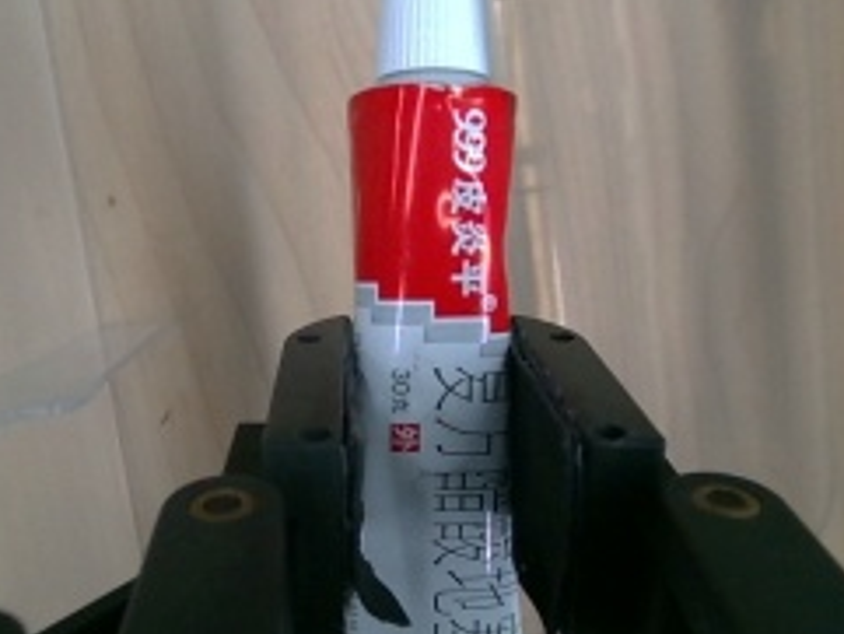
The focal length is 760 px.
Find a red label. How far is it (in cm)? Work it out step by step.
Pixel: (432, 131)
Edge pixels: (432, 85), (432, 299)
Span in the image = 299 − 85 = 214 px
True span ≈ 2.6 cm
Distance = focal length × true span ÷ span in the image = 760 × 2.6 ÷ 214 = 9.2 cm
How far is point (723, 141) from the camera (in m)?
0.181
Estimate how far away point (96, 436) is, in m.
0.168
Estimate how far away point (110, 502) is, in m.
0.170
